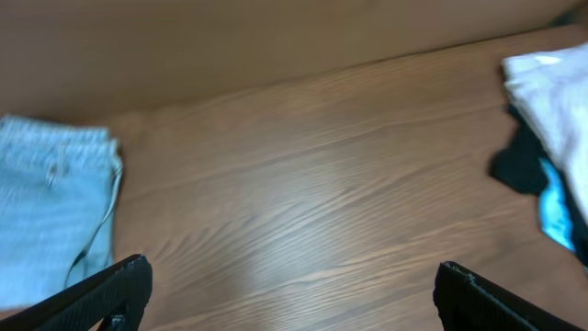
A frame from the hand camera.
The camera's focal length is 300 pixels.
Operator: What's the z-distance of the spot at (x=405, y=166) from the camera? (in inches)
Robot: Looks like 23 in.
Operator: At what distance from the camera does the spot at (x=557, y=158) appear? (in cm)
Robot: 59 cm from the camera.
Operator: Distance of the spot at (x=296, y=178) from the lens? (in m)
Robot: The depth is 0.55 m.
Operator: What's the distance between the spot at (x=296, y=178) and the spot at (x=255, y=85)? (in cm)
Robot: ~21 cm
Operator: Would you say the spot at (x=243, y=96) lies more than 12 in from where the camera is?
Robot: yes
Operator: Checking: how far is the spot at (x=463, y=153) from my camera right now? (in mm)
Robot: It's roughly 614 mm from the lens.
